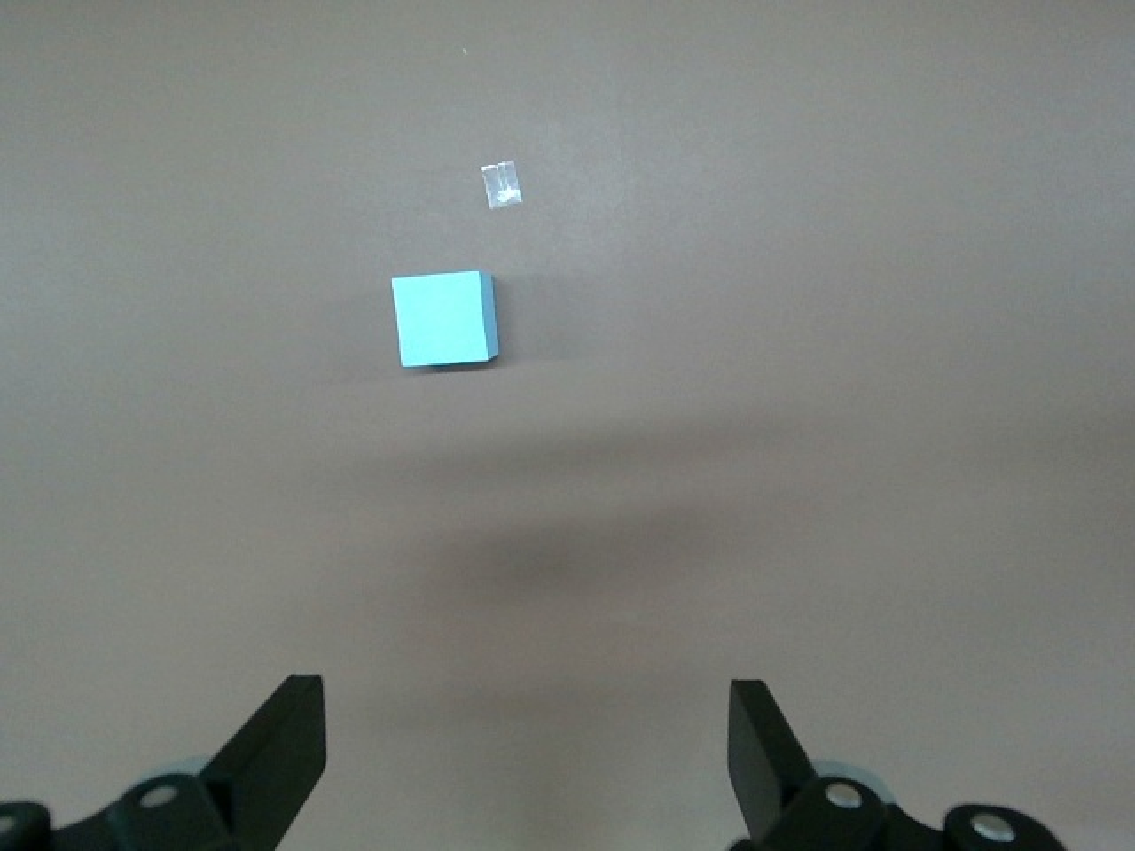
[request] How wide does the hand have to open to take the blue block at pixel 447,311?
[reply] That'd be about 6.4 cm.
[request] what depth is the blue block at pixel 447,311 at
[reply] Looks like 46.0 cm.
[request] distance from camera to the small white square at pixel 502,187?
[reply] 48.8 cm, roughly.
